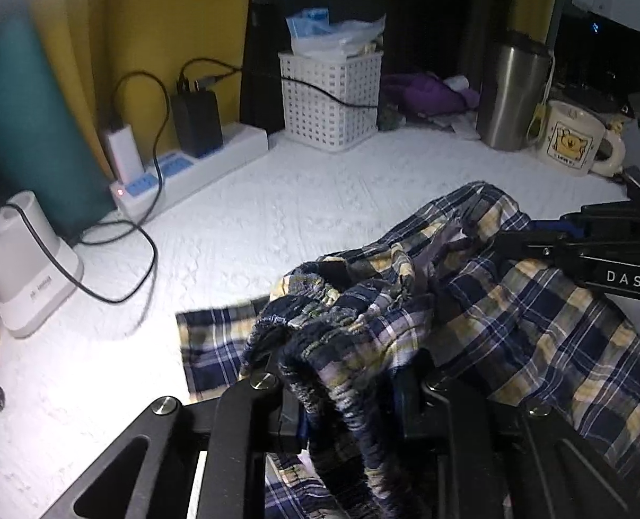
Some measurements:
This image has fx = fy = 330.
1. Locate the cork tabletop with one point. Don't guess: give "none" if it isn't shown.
none
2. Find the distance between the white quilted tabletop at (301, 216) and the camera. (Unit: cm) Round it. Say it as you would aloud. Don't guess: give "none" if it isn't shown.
Twenty-nine centimetres
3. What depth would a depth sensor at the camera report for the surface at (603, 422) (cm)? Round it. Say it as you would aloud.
Eleven centimetres
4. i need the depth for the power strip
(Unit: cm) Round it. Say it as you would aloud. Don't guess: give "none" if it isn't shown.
Thirty-one centimetres
